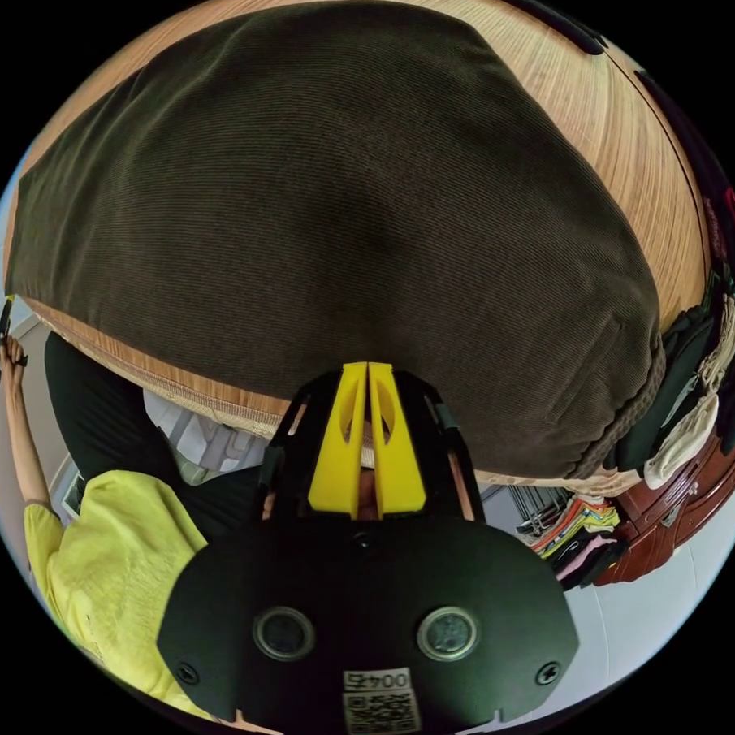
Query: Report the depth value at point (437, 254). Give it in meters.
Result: 0.157 meters
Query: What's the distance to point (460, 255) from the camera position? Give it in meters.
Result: 0.157 meters
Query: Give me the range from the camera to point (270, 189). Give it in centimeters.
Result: 12.6 centimeters
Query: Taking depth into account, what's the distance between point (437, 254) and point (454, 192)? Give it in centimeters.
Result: 5.3 centimeters
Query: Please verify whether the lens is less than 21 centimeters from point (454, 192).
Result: yep
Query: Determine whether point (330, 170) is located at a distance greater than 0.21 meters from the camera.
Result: nope
